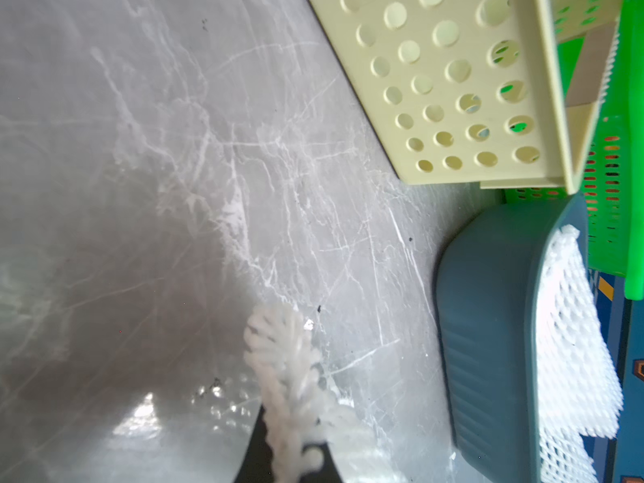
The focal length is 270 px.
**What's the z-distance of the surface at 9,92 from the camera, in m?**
Roughly 0.064 metres from the viewpoint.

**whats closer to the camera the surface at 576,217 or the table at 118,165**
The table at 118,165 is closer.

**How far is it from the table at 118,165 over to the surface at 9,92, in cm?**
The distance is about 3.0 centimetres.

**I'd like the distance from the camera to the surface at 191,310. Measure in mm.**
The camera is 103 millimetres from the surface at 191,310.

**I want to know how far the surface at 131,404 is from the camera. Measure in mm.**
The camera is 90 millimetres from the surface at 131,404.

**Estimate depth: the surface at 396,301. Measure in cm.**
Estimated at 19.9 centimetres.

